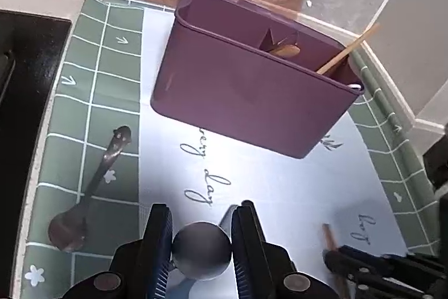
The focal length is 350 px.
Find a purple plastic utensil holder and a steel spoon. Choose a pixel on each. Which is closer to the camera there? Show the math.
Purple plastic utensil holder: at (218, 84), depth ≈ 31.2 cm
Steel spoon: at (66, 230), depth ≈ 23.2 cm
Compare the depths: 23.2 < 31.2
Answer: steel spoon
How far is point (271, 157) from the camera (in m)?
0.362
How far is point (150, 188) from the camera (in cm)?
28.7
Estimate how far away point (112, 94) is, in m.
0.339
